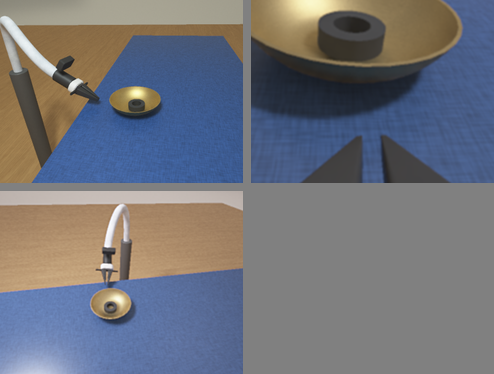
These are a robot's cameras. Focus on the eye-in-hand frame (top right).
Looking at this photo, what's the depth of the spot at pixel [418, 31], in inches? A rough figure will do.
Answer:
11
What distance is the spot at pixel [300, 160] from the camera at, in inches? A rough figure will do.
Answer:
7
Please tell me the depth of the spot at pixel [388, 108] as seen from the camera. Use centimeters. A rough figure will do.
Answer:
22
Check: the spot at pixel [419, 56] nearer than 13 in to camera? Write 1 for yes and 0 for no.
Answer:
1
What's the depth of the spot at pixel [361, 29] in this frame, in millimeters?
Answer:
287
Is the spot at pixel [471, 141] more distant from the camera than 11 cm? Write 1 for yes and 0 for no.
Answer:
1
